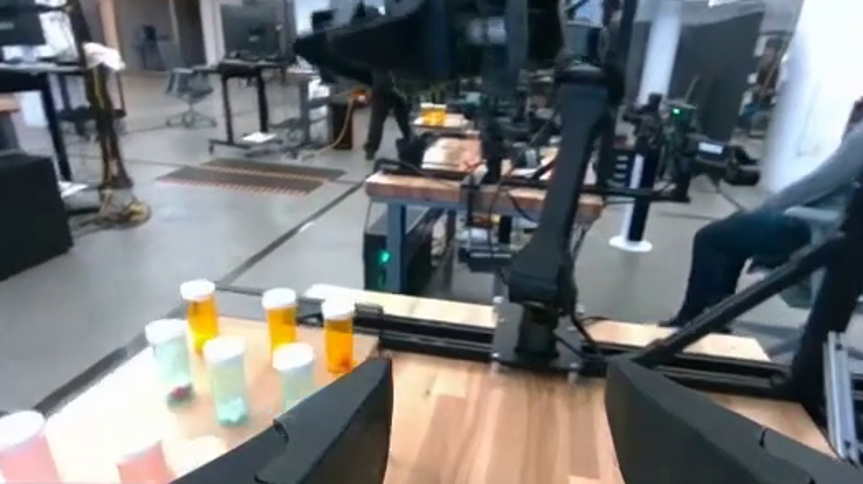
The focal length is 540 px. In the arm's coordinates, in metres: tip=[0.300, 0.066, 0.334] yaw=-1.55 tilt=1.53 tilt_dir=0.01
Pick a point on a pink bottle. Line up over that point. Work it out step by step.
Pink bottle: pixel (15, 435)
Where the gripper would land: below the image
Offset right in the image ≈ -0.243 m
Offset up in the image ≈ 0.140 m
Image right, in the arm's axes = (cos(yaw), sin(yaw)) = (cos(-1.55), sin(-1.55)) = (0.021, -1.000)
Image up, in the arm's axes = (-sin(yaw), cos(yaw)) = (1.000, 0.021)
Move = offset right × image right + offset up × image up = -0.243 × (0.021, -1.000) + 0.140 × (1.000, 0.021) = (0.135, 0.246) m
Target = tip + move = (0.300, 0.066) + (0.135, 0.246) = (0.435, 0.312) m
Length of the move = √(0.135² + 0.246²) = 0.281 m
Lined up already (within 0.02 m)? 0.281 ≥ 0.02, so no
